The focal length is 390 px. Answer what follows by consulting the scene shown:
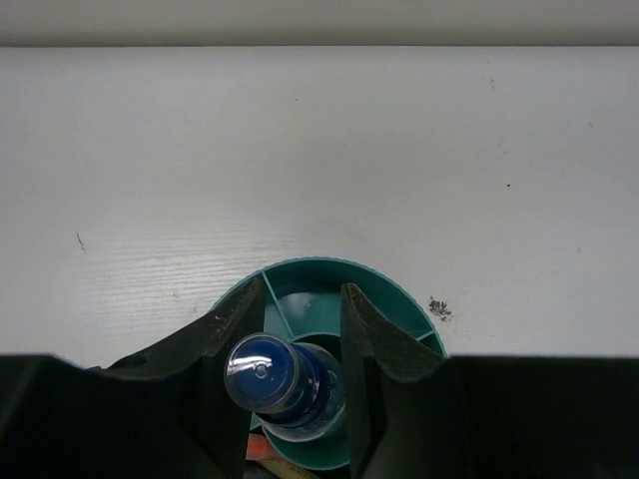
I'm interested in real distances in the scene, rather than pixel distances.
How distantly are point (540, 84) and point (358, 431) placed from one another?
41.1cm

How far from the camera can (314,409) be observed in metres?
0.110

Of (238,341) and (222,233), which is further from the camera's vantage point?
(222,233)

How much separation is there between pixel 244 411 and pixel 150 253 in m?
0.234

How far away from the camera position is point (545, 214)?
1.131 feet

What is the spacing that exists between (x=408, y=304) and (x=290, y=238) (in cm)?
13.1

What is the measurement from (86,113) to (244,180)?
155mm

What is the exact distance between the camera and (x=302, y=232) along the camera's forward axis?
0.327 m

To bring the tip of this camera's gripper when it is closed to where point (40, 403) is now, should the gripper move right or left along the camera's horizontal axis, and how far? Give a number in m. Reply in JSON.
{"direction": "left", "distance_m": 0.020}

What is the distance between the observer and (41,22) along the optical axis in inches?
13.34

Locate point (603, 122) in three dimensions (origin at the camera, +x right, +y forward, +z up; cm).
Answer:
(27.8, 37.2, 11.9)

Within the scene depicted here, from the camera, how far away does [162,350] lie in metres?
0.082

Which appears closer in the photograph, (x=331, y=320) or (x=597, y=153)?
(x=331, y=320)

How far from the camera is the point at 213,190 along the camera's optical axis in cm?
33.2

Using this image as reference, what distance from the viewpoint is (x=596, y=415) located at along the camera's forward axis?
31 mm

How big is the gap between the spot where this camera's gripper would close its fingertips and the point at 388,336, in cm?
6.3

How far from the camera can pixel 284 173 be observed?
33.9cm

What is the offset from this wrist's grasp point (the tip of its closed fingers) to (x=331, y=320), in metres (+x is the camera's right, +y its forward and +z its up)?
(0.016, 0.104, -0.032)

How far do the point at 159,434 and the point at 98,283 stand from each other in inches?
11.38

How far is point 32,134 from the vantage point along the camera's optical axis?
335 mm

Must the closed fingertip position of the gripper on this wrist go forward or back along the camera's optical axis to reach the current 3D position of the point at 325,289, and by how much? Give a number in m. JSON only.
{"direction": "forward", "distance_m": 0.104}

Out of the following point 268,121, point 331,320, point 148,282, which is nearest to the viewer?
point 331,320

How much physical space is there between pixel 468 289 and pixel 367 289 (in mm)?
127

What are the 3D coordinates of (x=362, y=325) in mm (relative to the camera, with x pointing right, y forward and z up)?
(12, 98, -20)

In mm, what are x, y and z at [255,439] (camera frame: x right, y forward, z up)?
(-30, 195, -97)

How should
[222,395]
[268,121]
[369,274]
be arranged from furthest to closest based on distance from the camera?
[268,121] > [369,274] > [222,395]

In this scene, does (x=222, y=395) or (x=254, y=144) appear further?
(x=254, y=144)
